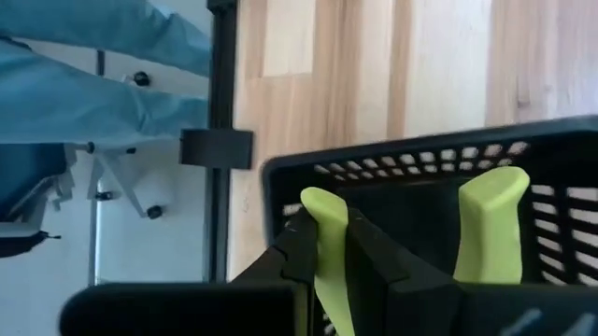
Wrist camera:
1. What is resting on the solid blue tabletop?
The tabletop is not solid blue but has wood-toned strips in light and darker brown, and a black container with slotted sides rests on it.
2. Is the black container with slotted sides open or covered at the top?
Open at the top
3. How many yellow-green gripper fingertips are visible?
Two fingertips
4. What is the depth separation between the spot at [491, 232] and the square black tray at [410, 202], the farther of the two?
about 62 mm
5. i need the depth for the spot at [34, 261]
about 1693 mm
